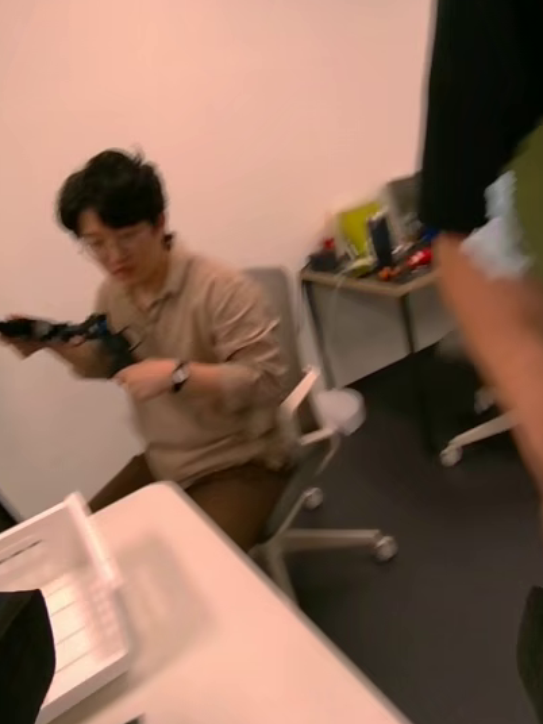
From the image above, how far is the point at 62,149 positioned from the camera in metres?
1.786

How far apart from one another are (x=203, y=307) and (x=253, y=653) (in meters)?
0.738

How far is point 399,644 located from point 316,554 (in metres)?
0.432

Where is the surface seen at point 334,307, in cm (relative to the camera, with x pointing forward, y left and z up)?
(244.1, -28.9, 25.4)

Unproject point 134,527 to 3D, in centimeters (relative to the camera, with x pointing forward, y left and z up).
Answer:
(91.7, 23.4, -28.3)

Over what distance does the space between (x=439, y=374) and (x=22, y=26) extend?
2200 mm

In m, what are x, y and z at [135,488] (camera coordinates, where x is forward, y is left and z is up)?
(1.419, 0.360, -0.334)

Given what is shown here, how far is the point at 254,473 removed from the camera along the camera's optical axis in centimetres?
136.0

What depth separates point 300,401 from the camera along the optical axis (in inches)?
54.59

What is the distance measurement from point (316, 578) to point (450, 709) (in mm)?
543

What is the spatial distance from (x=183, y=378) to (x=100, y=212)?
1.204 feet

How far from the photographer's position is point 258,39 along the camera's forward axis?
1949mm

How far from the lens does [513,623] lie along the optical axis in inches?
53.87

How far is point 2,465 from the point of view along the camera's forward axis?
1954 mm

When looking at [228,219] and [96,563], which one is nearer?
[96,563]

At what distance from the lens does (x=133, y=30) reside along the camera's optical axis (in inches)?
69.86

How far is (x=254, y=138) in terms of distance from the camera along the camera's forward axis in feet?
6.706

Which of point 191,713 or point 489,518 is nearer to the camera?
point 191,713

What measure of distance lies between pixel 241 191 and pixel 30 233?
2.609 ft

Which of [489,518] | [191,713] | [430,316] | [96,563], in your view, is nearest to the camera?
[191,713]

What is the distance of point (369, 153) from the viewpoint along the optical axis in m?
2.264

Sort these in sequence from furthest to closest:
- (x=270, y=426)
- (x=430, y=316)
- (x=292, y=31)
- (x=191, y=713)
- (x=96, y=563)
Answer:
(x=430, y=316) > (x=292, y=31) > (x=270, y=426) > (x=96, y=563) > (x=191, y=713)
